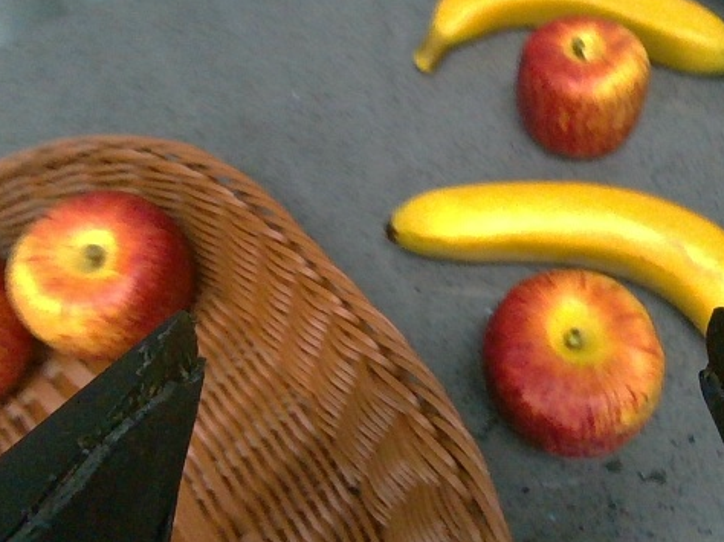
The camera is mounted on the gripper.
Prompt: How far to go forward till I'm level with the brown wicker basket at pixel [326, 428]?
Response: 9.4 cm

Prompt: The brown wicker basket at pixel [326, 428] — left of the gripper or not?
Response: yes

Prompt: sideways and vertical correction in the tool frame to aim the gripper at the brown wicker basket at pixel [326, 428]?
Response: left 3.3 cm and down 14.5 cm

